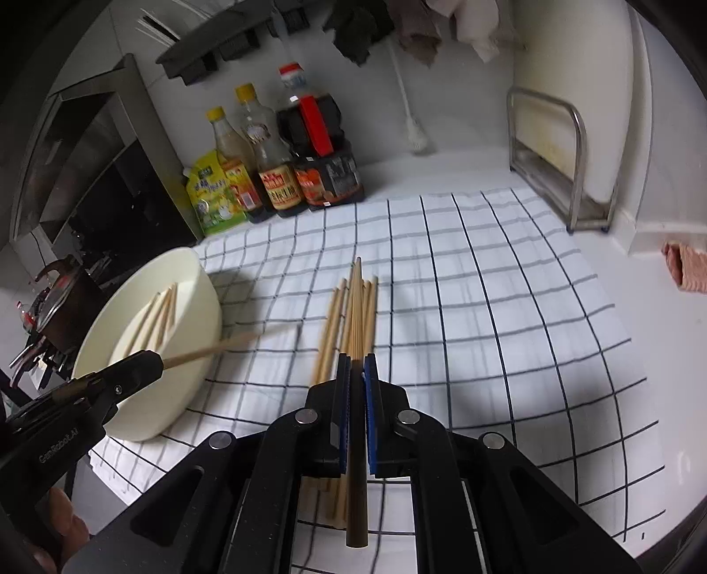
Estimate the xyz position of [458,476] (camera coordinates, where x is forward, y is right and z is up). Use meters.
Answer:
(0.053, 0.025, -0.043)

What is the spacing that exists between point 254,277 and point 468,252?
0.279 metres

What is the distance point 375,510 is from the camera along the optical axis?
14.3 cm

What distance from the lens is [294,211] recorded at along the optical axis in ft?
1.491

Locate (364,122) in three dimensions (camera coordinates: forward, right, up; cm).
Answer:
(39.2, 1.6, 30.6)

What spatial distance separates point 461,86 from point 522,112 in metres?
0.109

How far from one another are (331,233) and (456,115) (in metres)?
0.304

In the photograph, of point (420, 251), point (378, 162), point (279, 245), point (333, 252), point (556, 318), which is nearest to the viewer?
point (556, 318)

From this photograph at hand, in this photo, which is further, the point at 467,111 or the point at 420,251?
the point at 467,111

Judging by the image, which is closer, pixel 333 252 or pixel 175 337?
pixel 175 337

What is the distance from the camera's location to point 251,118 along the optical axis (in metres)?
0.337

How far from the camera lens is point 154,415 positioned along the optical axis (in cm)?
19.3

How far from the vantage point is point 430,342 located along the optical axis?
22.5 centimetres

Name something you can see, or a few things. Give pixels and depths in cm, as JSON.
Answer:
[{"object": "bowl", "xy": [208, 305], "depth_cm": 26.5}]

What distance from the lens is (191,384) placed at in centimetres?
22.8

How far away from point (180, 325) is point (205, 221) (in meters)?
0.409

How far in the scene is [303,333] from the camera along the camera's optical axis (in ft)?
0.884

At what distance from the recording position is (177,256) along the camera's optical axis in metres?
0.338
